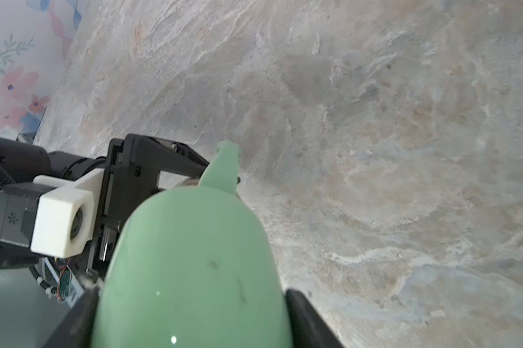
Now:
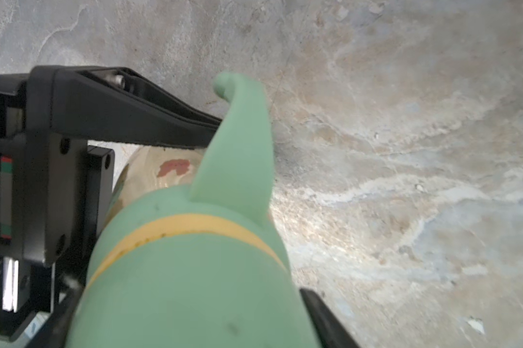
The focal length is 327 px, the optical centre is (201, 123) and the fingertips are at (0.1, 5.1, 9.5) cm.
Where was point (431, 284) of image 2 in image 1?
[413, 323]
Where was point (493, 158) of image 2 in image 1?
[438, 239]
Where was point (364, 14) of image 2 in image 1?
[363, 154]
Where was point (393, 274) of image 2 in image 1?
[389, 316]
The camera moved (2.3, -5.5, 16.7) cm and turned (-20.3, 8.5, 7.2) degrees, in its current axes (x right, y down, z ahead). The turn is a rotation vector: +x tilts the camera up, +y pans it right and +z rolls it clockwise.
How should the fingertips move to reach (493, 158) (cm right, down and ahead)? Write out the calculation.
Match in image 1: (438, 239)
Lens distortion: small
Without the rotation = (438, 239) rotated by (20.3, -8.5, -7.2) degrees = (367, 91)
Shift in x = 367 − 493 = -126 px
Pixels from centre = 367 − 201 = 166 px
Depth = (focal length × move right − pixels from centre × move ahead) ÷ shift = (327 × 2.3 − 166 × 16.7) ÷ (-126) = (752.1 − 2772.2) ÷ (-126) = -2020.1 ÷ (-126) = 16.0 cm
Right of the camera ≈ 14.4 cm
Down from the camera ≈ 1.6 cm
Offset = (right, down, depth) − fingertips = (14.4, 1.6, 16.0) − (0.1, 5.1, 9.5) = (14.3, -3.5, 6.5) cm
Between the fingers? no
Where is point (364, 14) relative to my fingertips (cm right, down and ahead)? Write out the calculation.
Match in image 1: (363, 154)
Lens distortion: small
Without the rotation = (363, 154) rotated by (20.3, -8.5, -7.2) degrees = (306, 20)
Shift in x = 306 − 364 = -58 px
Pixels from centre = 306 − 201 = 105 px
Depth = (focal length × move right − pixels from centre × move ahead) ÷ shift = (327 × 2.3 − 105 × 16.7) ÷ (-58) = (752.1 − 1753.5) ÷ (-58) = -1001.4 ÷ (-58) = 17.3 cm
Right of the camera ≈ 8.8 cm
Down from the camera ≈ -5.4 cm
Offset = (right, down, depth) − fingertips = (8.8, -5.4, 17.3) − (0.1, 5.1, 9.5) = (8.7, -10.5, 7.8) cm
Between the fingers? no
